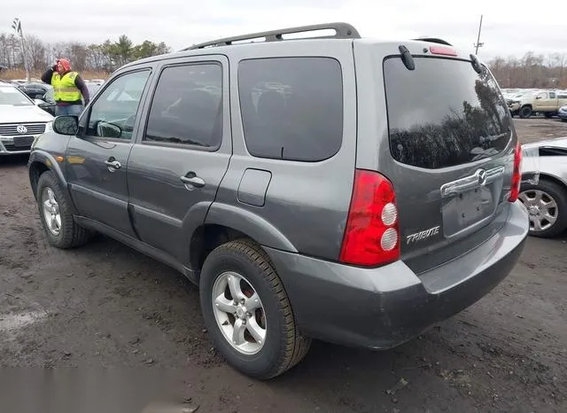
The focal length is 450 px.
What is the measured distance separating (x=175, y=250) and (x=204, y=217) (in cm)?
51

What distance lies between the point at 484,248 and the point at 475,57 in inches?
45.4

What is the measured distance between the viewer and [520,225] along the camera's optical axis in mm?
2908

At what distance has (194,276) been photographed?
2.92m

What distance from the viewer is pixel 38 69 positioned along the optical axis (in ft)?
194

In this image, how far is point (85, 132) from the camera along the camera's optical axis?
385cm

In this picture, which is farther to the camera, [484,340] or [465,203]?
[484,340]

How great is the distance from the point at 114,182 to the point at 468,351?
2.78m

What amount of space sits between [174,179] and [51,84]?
7933 millimetres

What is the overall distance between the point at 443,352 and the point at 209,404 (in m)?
1.49

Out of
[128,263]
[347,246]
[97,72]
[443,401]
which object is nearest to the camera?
[347,246]

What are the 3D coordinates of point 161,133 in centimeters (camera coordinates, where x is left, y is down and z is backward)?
(83, -50, -306)

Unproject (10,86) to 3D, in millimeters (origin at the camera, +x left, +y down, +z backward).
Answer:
(6350, -2789, -10383)

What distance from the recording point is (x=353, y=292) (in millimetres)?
2010

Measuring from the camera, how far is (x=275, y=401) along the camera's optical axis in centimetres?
241

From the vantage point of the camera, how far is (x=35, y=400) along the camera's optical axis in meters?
2.47

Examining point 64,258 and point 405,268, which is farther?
point 64,258

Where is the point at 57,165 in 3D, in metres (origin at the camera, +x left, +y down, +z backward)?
(2.10, -0.38, -4.15)

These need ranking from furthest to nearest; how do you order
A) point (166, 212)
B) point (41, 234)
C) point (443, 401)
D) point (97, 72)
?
point (97, 72) > point (41, 234) > point (166, 212) > point (443, 401)

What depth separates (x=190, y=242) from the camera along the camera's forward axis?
279 cm

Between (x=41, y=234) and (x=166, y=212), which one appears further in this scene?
(x=41, y=234)

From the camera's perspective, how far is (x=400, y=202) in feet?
6.74

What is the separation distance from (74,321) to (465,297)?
8.53ft
